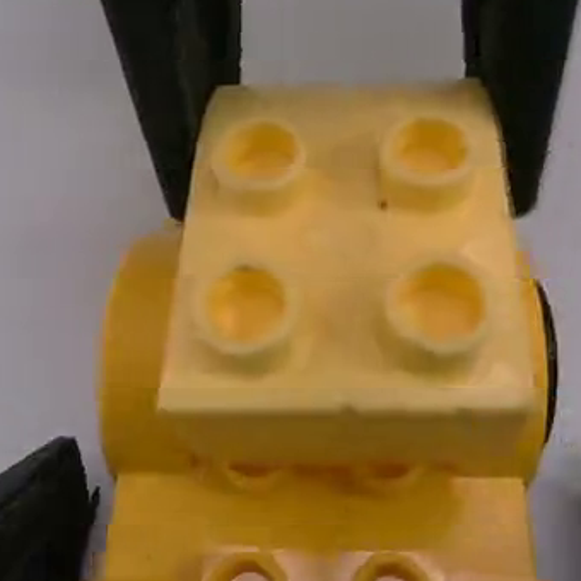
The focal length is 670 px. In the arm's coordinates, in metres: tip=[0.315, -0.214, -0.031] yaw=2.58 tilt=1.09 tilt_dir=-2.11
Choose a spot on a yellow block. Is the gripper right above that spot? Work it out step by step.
Yellow block: at (349, 318)
Spot straight below the gripper: (342, 472)
Offset right in the picture ≈ 0.003 m
Offset up in the picture ≈ 0.002 m
Picture right, in the arm's axes = (cos(yaw), sin(yaw)) = (cos(2.58), sin(2.58)) = (-0.846, 0.533)
Picture up, in the arm's axes = (-sin(yaw), cos(yaw)) = (-0.533, -0.846)
Move = offset right × picture right + offset up × picture up = 0.003 × (-0.846, 0.533) + 0.002 × (-0.533, -0.846) = (-0.004, 0.000) m
New position = tip + move = (0.315, -0.214) + (-0.004, 0.000) = (0.311, -0.214) m
Length of the move = √((-0.004)² + 0.000²) = 0.004 m
Lined up (within 0.02 m)? 0.004 < 0.02, so yes
